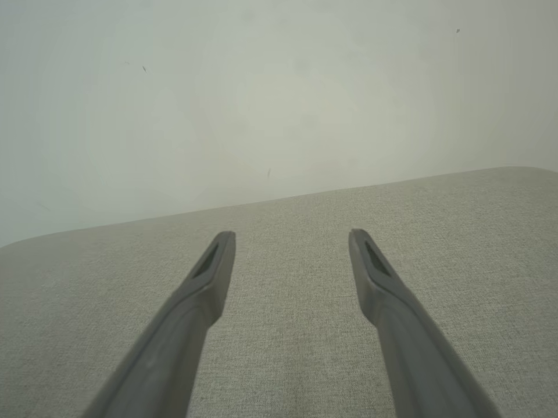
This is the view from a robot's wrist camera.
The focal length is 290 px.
Comparing the spot at (155, 59) and the spot at (11, 129), the smaller distance from the camera belongs to the spot at (155, 59).
A straight line from the spot at (164, 165) to the spot at (474, 111) would be 65.3 centimetres long.
Relative to the camera, the spot at (134, 200) sits at a depth of 70.7 centimetres.
The spot at (474, 111) sits 52.8 centimetres from the camera.
